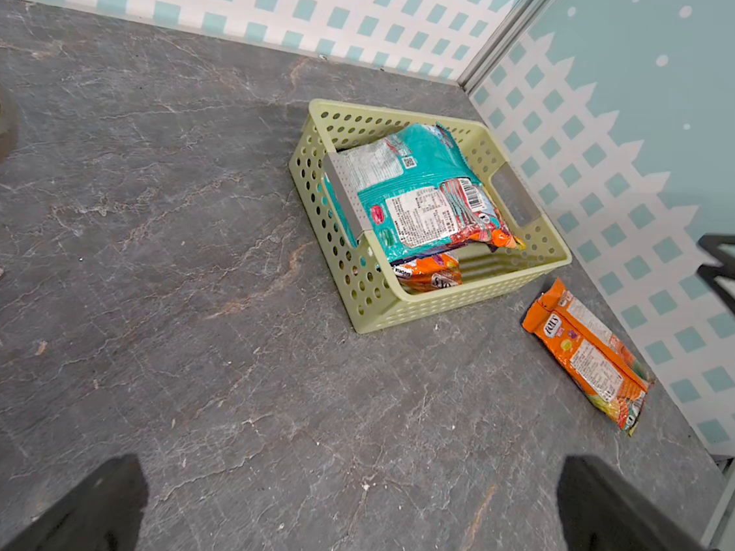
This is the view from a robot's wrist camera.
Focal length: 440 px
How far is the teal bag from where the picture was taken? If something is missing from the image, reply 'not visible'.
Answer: 16.6 inches.
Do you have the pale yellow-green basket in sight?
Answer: Yes.
